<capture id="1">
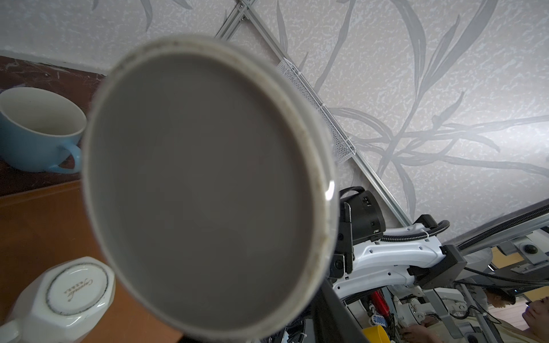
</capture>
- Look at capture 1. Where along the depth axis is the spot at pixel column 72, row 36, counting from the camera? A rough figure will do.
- ~446 mm
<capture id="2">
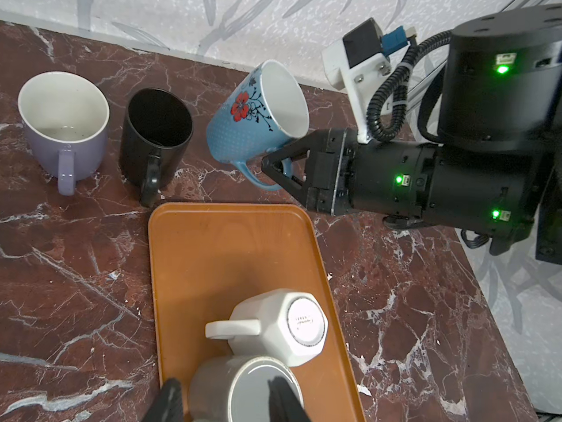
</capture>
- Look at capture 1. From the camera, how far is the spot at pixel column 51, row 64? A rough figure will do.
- ~424 mm
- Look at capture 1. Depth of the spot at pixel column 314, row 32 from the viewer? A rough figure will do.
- ~633 mm
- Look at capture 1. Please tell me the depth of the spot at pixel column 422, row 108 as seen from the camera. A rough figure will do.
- ~578 mm
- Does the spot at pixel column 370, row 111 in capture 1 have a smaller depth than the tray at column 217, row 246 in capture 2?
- no
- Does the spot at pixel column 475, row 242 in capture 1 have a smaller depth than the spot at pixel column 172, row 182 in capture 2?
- no
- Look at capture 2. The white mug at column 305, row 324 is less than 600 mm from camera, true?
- yes
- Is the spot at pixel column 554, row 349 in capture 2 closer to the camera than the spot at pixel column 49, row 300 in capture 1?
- no
